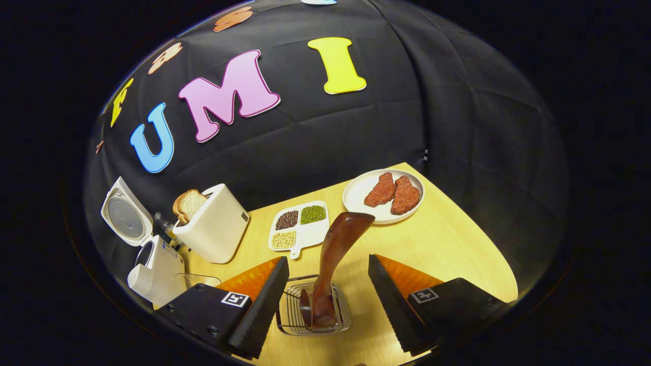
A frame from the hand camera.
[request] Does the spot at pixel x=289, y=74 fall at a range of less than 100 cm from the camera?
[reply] yes
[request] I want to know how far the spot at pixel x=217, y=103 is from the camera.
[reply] about 40.0 cm
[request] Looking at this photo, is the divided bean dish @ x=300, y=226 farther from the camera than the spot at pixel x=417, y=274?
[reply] yes
